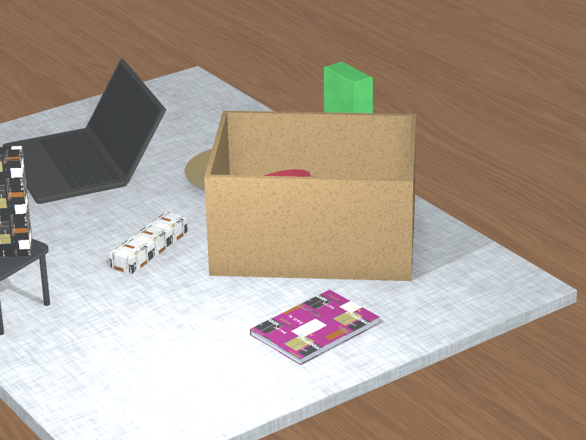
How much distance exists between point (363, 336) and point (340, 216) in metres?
0.253

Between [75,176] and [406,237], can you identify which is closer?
[406,237]

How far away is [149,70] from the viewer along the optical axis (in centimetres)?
632.5

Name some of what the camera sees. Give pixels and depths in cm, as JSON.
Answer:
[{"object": "box", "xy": [148, 243], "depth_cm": 339.8}, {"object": "book", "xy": [314, 326], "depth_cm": 315.7}]

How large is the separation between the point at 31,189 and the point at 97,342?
629mm

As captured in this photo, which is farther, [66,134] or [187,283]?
[66,134]

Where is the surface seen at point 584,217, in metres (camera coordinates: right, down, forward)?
(0.906, -0.008, 5.268)

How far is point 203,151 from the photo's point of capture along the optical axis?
3.839m

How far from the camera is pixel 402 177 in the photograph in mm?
3538

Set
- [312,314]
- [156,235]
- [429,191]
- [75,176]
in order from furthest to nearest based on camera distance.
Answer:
1. [429,191]
2. [75,176]
3. [156,235]
4. [312,314]

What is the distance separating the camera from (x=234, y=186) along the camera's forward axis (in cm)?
325.2

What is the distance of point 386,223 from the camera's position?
128.47 inches

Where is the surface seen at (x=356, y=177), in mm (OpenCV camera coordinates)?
(133, -90, 3547)

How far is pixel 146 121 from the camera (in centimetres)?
369.0

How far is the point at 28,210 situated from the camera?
10.432 feet

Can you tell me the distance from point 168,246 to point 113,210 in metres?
0.207

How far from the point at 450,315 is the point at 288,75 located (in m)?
3.151

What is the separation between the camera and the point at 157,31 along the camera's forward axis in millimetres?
6662
